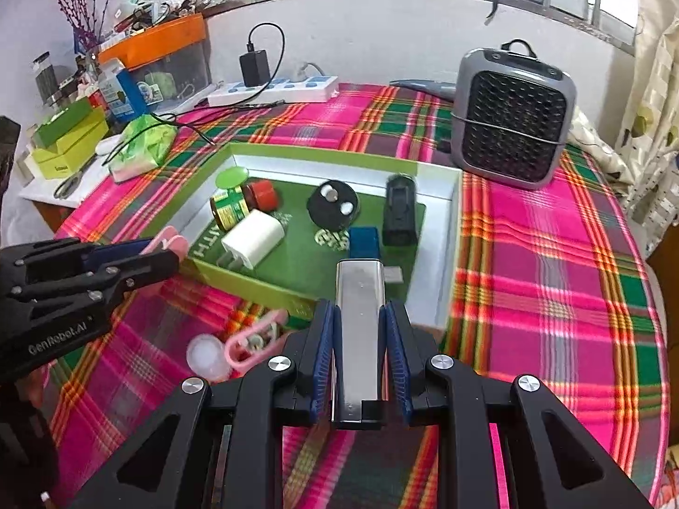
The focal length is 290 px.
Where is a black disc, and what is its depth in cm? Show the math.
Position in the image: (325, 214)
Edge pixels: (320, 227), (347, 184)
Span in the image = √((347 - 320)² + (227 - 184)²) = 51 px
Real span ≈ 4.1 cm
Distance from the camera = focal length · real span / span in the image = 290 · 4.1 / 51 = 23.3 cm
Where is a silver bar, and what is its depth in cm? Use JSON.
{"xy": [357, 370], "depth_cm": 10.2}
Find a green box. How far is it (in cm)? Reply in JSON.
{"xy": [278, 163], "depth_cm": 28.0}
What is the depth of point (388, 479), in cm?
11.1
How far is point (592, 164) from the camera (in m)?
0.310
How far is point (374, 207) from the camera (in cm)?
24.8
